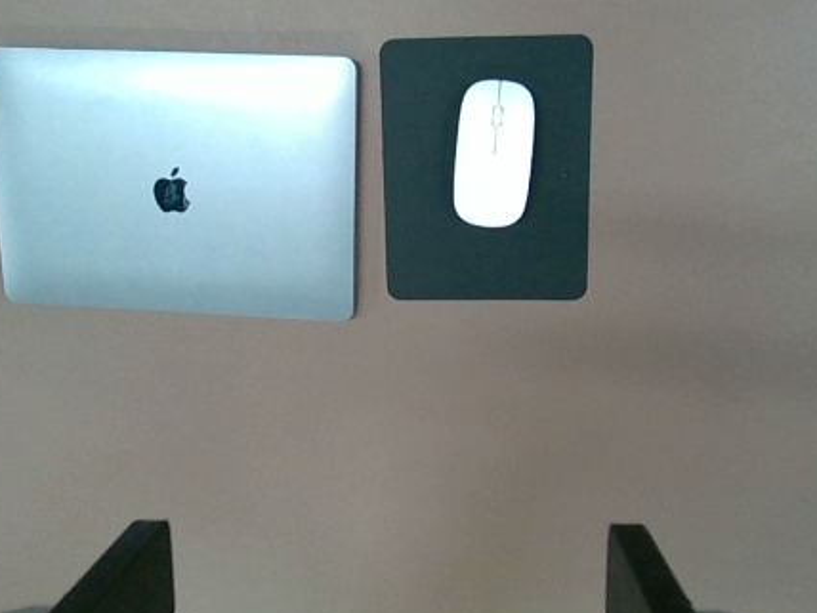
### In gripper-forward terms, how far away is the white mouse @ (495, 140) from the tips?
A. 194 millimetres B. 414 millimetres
B.

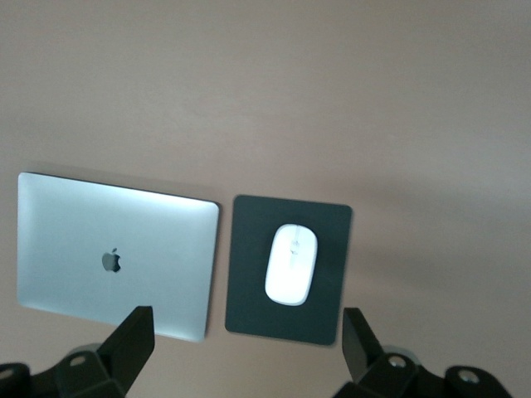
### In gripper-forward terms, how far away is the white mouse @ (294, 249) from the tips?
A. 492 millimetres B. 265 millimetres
B.

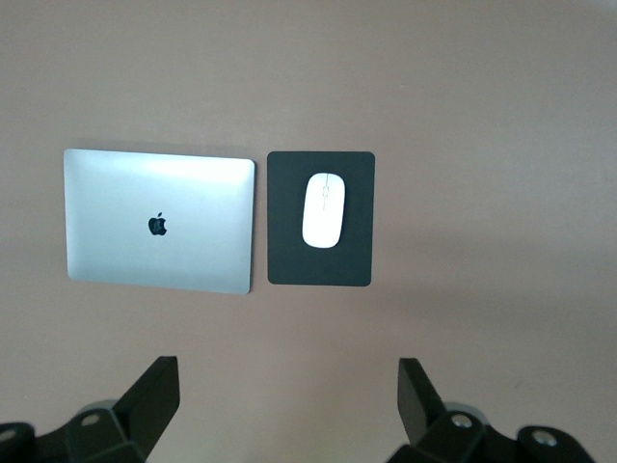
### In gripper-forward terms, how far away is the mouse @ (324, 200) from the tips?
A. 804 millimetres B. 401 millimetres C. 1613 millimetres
B.

